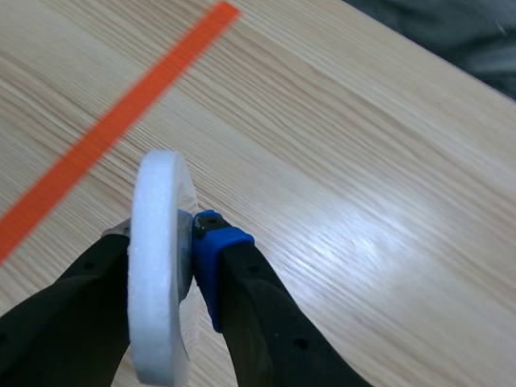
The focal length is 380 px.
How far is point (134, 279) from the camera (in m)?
0.080
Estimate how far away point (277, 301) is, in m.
0.077
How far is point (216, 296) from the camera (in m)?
0.108
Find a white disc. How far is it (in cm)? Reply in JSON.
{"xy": [161, 308], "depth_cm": 7.9}
